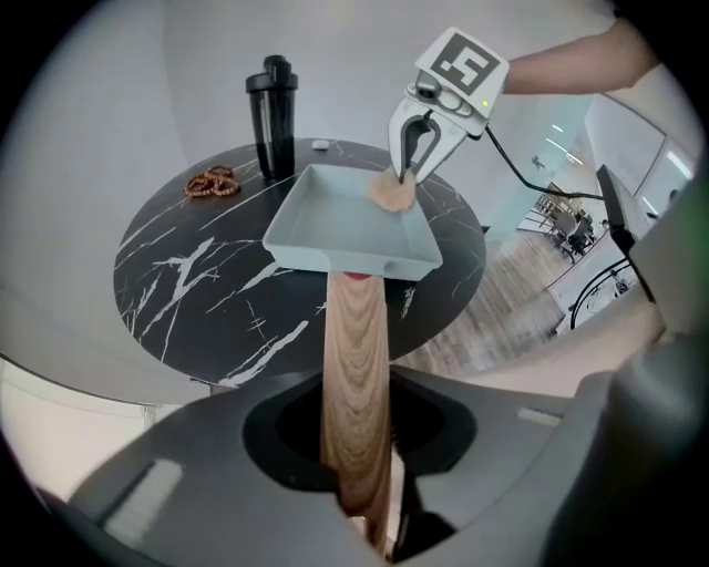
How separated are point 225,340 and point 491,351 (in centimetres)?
126.0

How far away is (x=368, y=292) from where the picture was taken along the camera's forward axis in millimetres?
113

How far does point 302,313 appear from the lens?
0.135 meters

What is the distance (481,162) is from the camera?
884 millimetres

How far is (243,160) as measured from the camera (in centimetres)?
34.2

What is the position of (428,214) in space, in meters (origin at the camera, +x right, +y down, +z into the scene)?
(0.126, -0.119, 0.260)

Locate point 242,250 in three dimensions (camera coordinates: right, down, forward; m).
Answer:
(-0.124, -0.036, 0.164)

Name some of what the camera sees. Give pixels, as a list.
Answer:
- black bottle (271,115)

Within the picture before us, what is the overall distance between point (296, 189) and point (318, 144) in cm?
39.6

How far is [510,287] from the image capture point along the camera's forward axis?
46.70 inches

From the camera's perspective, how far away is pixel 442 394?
55mm

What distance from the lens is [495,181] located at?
1020 millimetres

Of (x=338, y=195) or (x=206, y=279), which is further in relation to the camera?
(x=338, y=195)

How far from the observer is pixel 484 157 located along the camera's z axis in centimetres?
85.4

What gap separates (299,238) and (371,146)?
1.939 feet

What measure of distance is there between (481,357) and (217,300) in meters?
1.191

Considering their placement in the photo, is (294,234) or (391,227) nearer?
(294,234)

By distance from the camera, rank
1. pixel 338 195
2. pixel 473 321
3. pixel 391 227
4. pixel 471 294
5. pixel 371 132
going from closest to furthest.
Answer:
1. pixel 471 294
2. pixel 391 227
3. pixel 338 195
4. pixel 371 132
5. pixel 473 321
